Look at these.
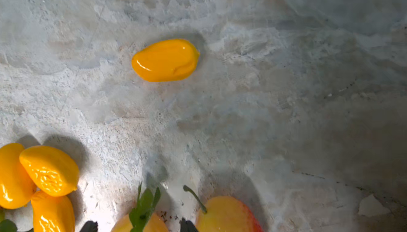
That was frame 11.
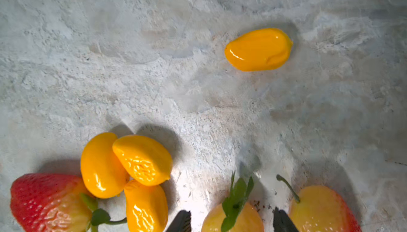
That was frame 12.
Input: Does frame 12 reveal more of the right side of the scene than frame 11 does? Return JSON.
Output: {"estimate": "no"}
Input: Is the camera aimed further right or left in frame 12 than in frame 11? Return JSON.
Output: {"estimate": "left"}
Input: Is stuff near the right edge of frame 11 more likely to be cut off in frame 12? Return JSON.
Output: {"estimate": "yes"}
